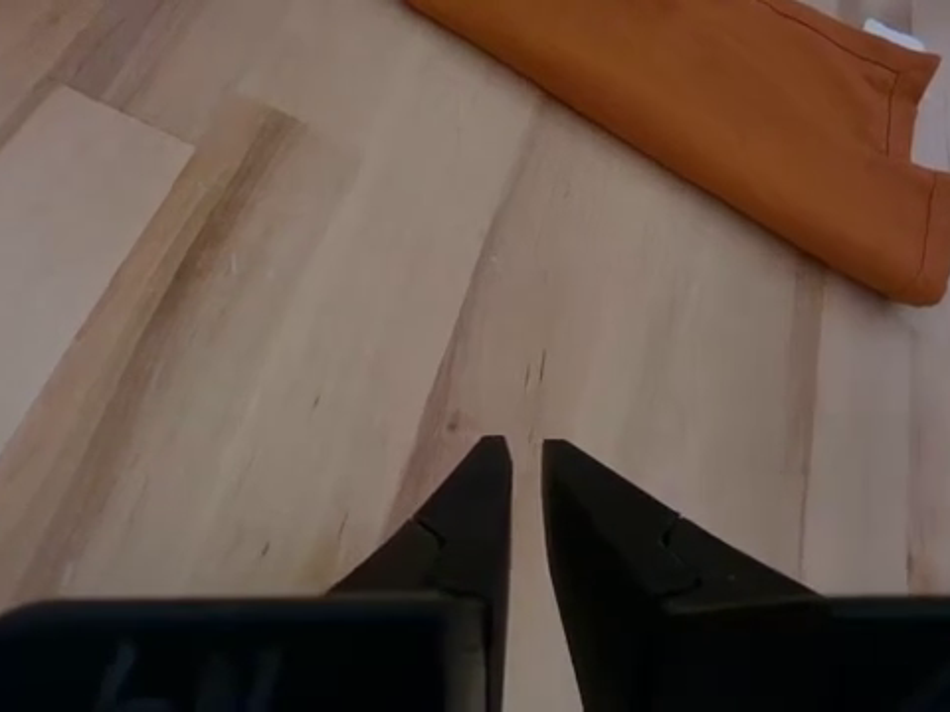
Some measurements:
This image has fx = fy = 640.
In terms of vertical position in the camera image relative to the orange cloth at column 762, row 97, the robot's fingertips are further down.
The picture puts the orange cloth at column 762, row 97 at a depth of 278 millimeters.
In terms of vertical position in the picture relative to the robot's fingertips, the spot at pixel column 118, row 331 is further up.
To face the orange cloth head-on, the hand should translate 117 millimeters to the right and 70 millimeters up.
